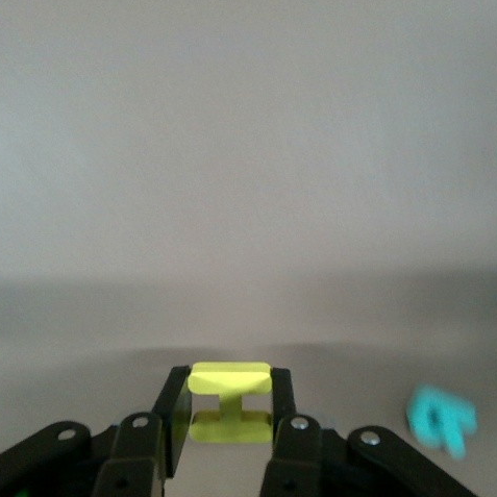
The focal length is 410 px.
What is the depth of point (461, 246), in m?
0.225
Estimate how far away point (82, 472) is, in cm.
10.5
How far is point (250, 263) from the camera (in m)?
0.221
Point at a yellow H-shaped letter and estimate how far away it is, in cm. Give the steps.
Location: (227, 379)
Endpoints: (229, 363), (229, 442)
Size in the image = 442 - 363 = 79 px
True size ≈ 3.1 cm
Distance = focal length · true size / size in the image = 410 · 3.1 / 79 = 16.1 cm
